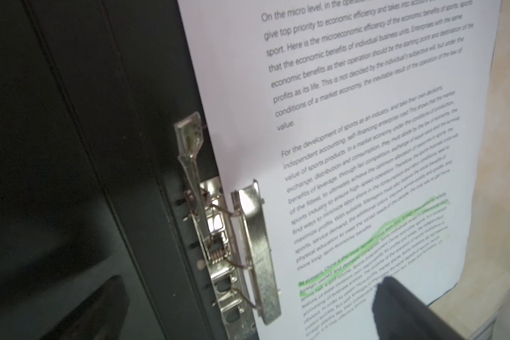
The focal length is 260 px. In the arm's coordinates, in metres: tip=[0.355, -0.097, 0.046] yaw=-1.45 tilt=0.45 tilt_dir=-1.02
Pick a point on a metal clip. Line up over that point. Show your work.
Metal clip: at (237, 252)
Going straight down, the gripper lands at: (219, 240)
Gap right in the picture ≈ 0.007 m
Gap up in the picture ≈ -0.005 m
Picture right, in the arm's axes = (cos(yaw), sin(yaw)) = (cos(-1.45), sin(-1.45)) = (0.121, -0.993)
Picture up, in the arm's axes = (-sin(yaw), cos(yaw)) = (0.993, 0.121)
Move = gap right × picture right + gap up × picture up = 0.007 × (0.121, -0.993) + (-0.005) × (0.993, 0.121) = (-0.004, -0.008) m
Goal = tip + move = (0.355, -0.097) + (-0.004, -0.008) = (0.351, -0.105) m
Length of the move = √((-0.004)² + (-0.008)²) = 0.009 m
Already lined up (within 0.02 m)? 0.009 < 0.02, so yes
